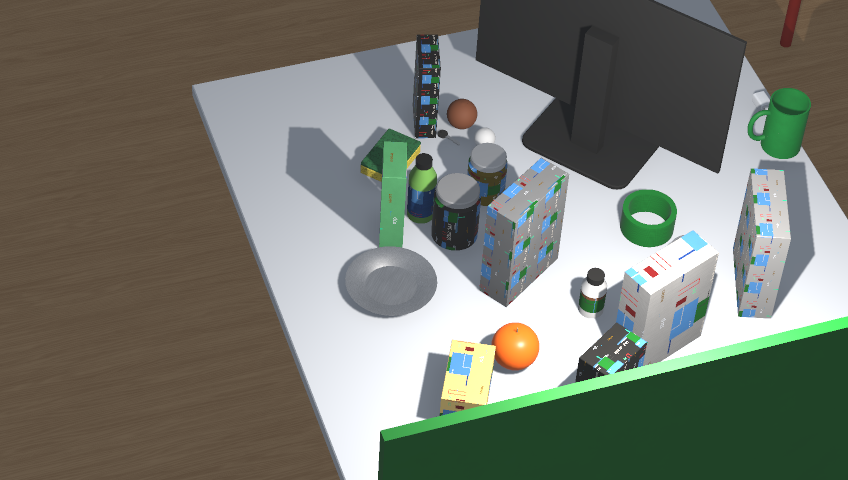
Input: If I'm looking through this camera, how far away is the ball located at (x=462, y=114)?
Output: The ball located at (x=462, y=114) sits about 4.02 metres away.
Input: Is point (x=39, y=462) in excess of 7.3 metres from the lens?
Output: no
Input: Give me the range from the camera to the jar located at (x=456, y=212).
Output: 3.78 metres or so.
Input: Between the ball located at (x=462, y=114) and point (x=39, y=462), how far is it?
Output: Estimated: 1.14 metres.
Input: Depth to the charger located at (x=761, y=100), please.
Output: Close to 4.12 metres.
Input: From where the camera sits, does point (x=741, y=27) lie nearer than the bottle located at (x=593, y=294)?
Output: no
